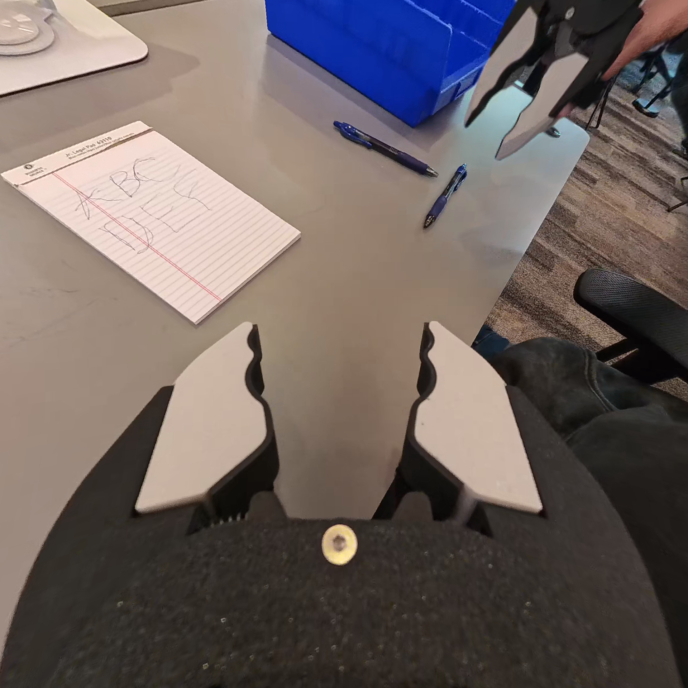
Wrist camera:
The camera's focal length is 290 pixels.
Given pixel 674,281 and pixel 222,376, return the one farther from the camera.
Pixel 674,281
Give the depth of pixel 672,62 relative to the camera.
Roughly 2998 mm
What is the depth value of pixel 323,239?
Roughly 279 mm
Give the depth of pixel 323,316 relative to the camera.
Roughly 244 mm
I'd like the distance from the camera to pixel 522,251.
Roughly 333 mm
